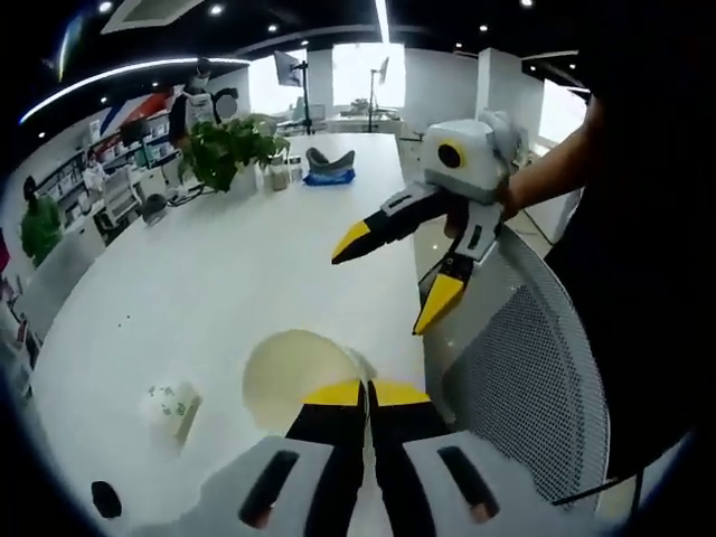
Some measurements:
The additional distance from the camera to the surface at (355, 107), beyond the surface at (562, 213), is 175.2 cm.
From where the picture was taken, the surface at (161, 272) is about 42.4 cm away.
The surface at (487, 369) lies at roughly 24.9 cm from the camera.
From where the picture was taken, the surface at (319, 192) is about 70.5 cm away.
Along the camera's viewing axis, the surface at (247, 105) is 424.1 cm out.
